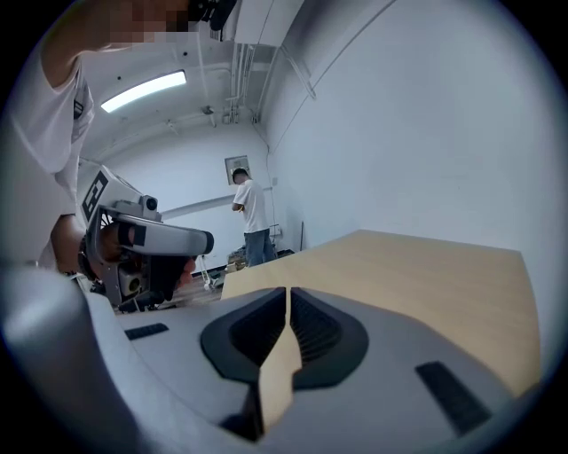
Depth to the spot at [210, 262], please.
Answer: Approximately 2.362 meters
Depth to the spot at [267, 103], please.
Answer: Approximately 1.737 meters
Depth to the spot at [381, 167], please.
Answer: Approximately 0.647 meters
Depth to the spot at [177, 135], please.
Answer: Approximately 1.799 meters
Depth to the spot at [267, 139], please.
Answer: Approximately 2.299 meters
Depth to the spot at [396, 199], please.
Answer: Approximately 0.618 meters
